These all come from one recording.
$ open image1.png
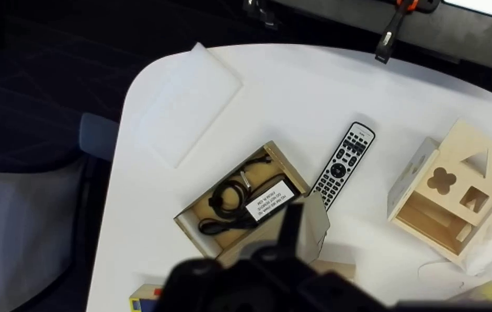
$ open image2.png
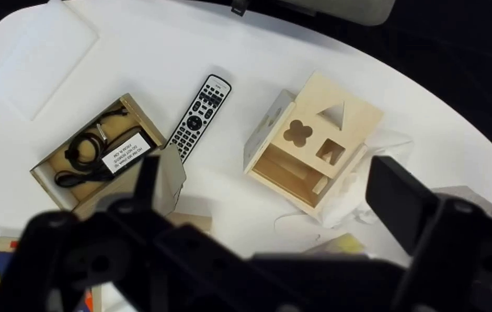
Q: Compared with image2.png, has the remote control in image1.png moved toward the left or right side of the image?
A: Right
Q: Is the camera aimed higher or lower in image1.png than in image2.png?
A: Higher
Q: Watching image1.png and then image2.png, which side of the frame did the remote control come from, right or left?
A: Right
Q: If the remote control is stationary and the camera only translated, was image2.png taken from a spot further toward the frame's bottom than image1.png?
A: Yes
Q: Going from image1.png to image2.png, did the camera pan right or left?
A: Right
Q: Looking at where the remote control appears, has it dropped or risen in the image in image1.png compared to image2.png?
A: Dropped
